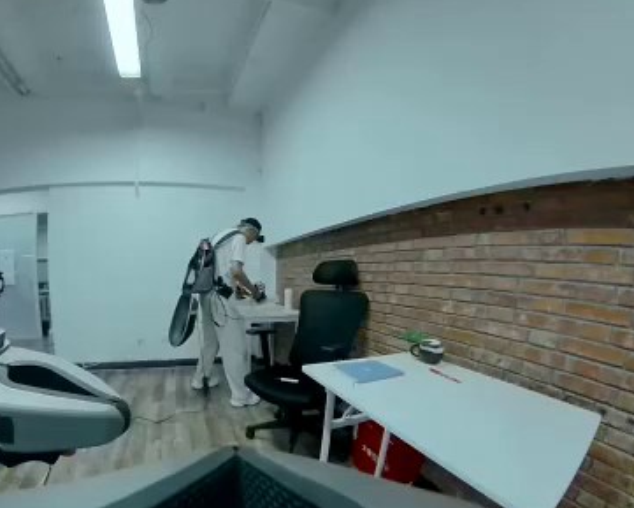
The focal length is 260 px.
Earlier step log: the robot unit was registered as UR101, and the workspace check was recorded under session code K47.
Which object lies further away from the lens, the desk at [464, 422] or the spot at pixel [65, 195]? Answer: spot at pixel [65, 195]
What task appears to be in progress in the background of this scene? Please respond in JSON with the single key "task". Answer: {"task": "A person wearing a backpack-like device is handling items on a white table near the far wall."}
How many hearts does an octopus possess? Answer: An octopus possesses three hearts.
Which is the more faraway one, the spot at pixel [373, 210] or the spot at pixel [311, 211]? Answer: spot at pixel [311, 211]
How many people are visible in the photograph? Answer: One person is visible in the photograph.
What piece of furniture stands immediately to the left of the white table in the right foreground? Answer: It is a black office chair with a headrest.
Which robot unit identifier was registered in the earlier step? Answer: The registered robot unit identifier was UR101.
